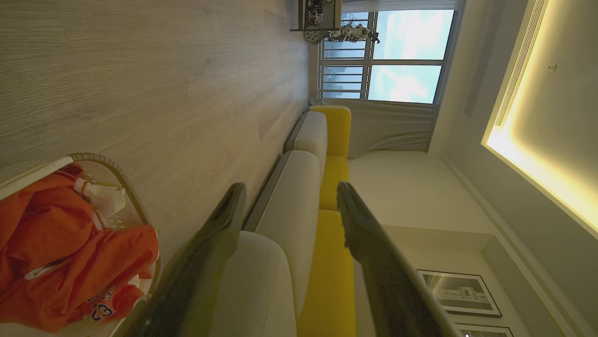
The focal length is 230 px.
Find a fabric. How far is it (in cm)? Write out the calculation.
Position in the image: (391, 127)
Opposite edges: (370, 150), (373, 102)
Size in pixels = √((373 − 370)² + (150 − 102)²) = 48 px
Real size ≈ 79.9 cm
Distance = focal length × real size ÷ size in pixels = 230 × 79.9 ÷ 48 = 382.9 cm
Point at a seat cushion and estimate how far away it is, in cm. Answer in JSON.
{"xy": [337, 169], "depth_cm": 286.5}
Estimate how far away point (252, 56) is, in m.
1.270
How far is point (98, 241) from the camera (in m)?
0.331
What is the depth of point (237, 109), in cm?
111.2
